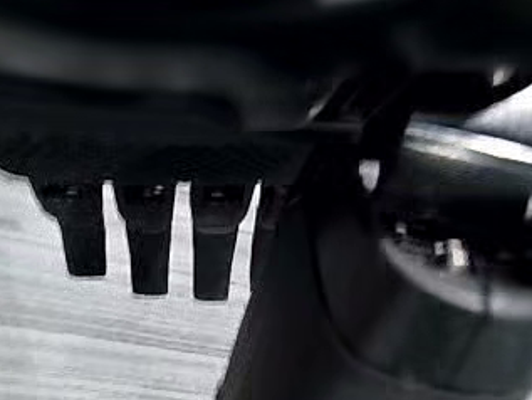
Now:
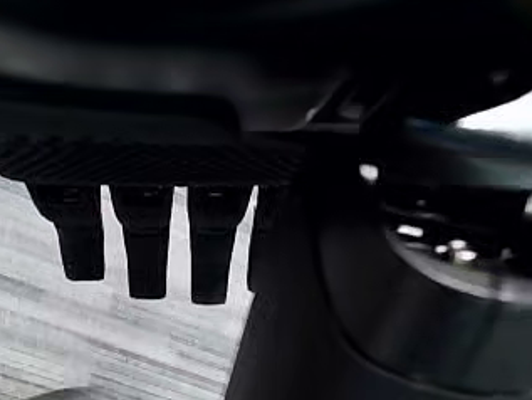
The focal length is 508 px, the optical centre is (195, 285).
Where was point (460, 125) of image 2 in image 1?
moved
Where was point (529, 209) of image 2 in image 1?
on the gripper
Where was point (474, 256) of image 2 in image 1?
on the gripper
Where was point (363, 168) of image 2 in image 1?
on the gripper
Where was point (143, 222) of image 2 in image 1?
on the gripper
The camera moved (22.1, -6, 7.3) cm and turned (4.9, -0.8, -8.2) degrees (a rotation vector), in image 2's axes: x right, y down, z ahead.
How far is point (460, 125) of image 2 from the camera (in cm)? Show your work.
Same point in image 1: it moved, so can't triangulate
Depth ≈ 5.2 cm
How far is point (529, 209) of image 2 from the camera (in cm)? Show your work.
Same point in image 1: it moves with the camera, so can't triangulate
Depth ≈ 5.7 cm
